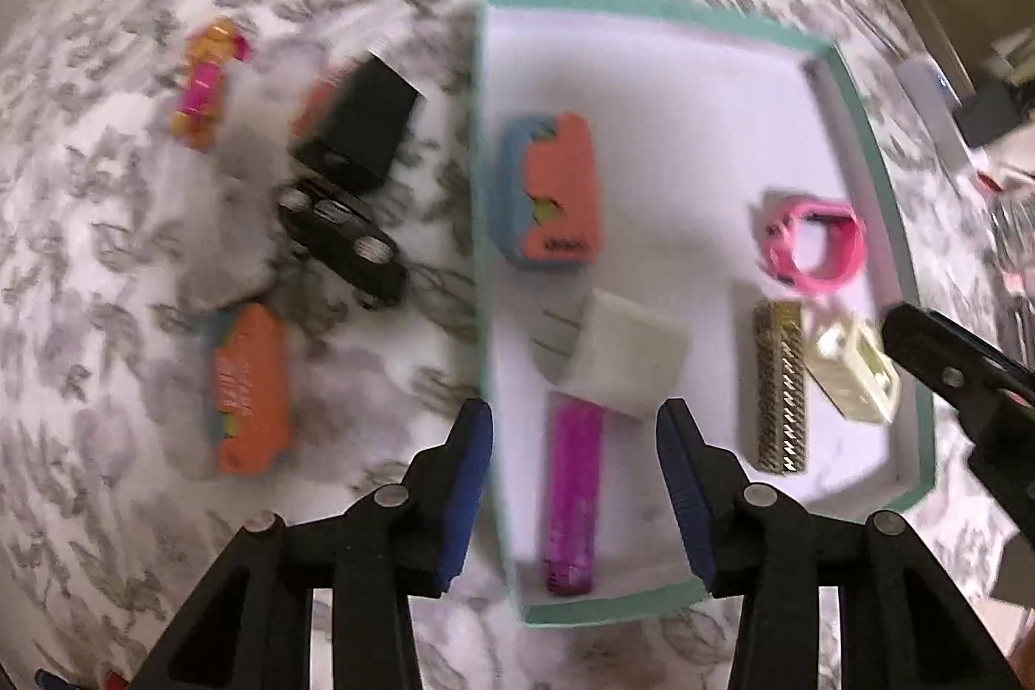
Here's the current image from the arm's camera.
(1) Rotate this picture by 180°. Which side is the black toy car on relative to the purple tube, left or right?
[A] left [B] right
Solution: B
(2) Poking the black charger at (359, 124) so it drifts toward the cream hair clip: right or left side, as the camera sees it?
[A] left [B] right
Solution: A
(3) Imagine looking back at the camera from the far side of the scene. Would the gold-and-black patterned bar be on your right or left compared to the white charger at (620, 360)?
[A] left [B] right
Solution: A
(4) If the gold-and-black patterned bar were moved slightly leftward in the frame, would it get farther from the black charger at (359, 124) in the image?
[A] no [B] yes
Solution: A
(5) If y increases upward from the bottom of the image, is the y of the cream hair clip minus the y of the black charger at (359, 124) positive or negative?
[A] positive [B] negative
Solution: B
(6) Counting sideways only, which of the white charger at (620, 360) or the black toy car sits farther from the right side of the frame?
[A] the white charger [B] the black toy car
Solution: B
